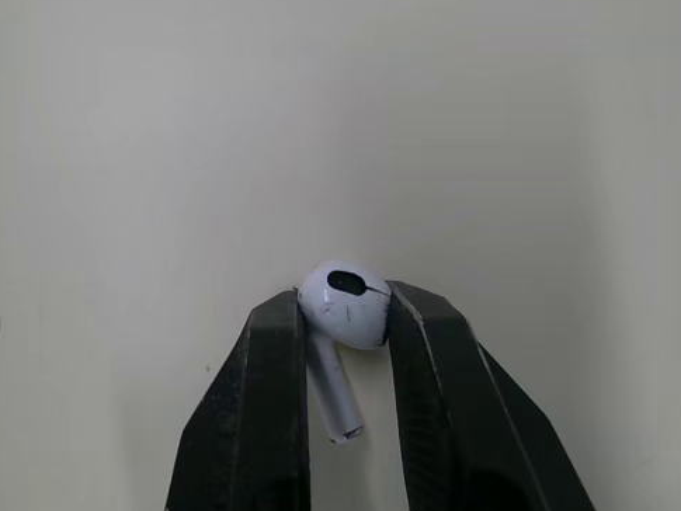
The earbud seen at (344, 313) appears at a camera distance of nine centimetres.
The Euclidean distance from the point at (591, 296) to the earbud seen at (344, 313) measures five centimetres.
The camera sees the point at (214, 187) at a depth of eleven centimetres.
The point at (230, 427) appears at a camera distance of seven centimetres.
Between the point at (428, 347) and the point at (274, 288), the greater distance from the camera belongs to the point at (274, 288).
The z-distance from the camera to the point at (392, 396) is ten centimetres.
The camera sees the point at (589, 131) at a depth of eleven centimetres.
